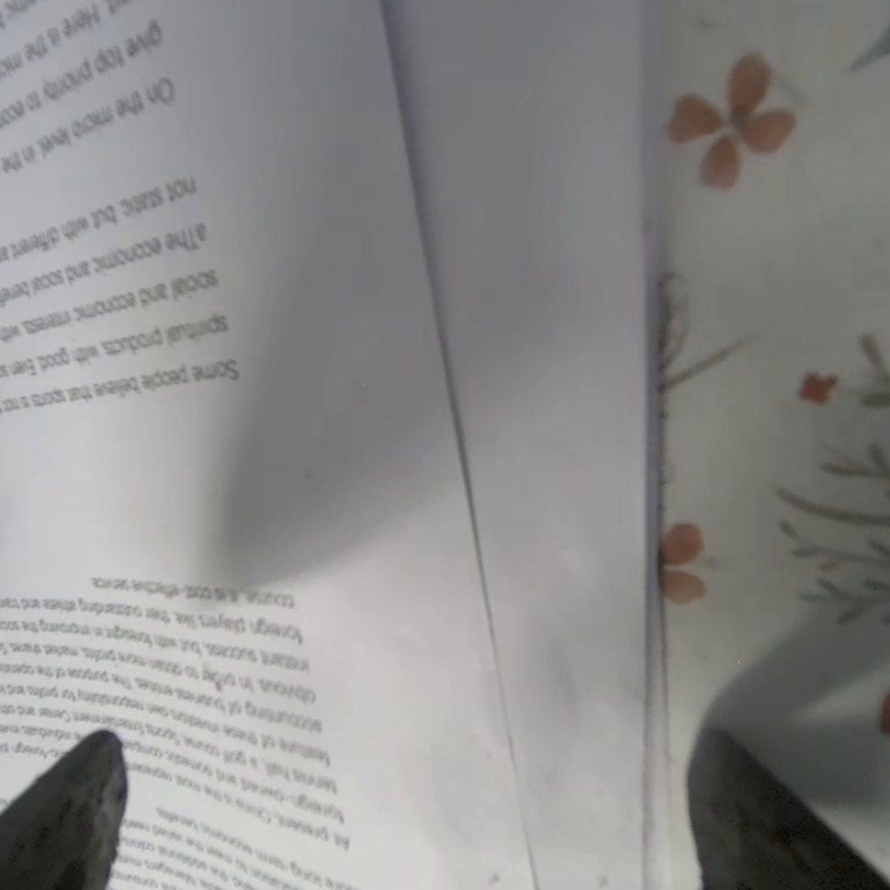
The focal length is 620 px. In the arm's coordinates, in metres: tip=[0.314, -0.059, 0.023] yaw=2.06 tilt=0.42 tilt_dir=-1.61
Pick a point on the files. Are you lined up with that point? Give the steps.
Files: at (93, 450)
Going straight down, the gripper lands at: (434, 701)
Offset right in the picture ≈ -0.067 m
Offset up in the picture ≈ 0.037 m
Picture right, in the arm's axes = (cos(yaw), sin(yaw)) = (cos(2.06), sin(2.06)) = (-0.470, 0.883)
Picture up, in the arm's axes = (-sin(yaw), cos(yaw)) = (-0.883, -0.470)
Move = offset right · picture right + offset up · picture up = -0.067 · (-0.470, 0.883) + 0.037 · (-0.883, -0.470) = (-0.001, -0.077) m
Target = tip + move = (0.314, -0.059) + (-0.001, -0.077) = (0.313, -0.136) m
Distance to move = √((-0.001)² + (-0.077)²) = 0.077 m
Lined up (within 0.02 m)? 0.077 ≥ 0.02, so no
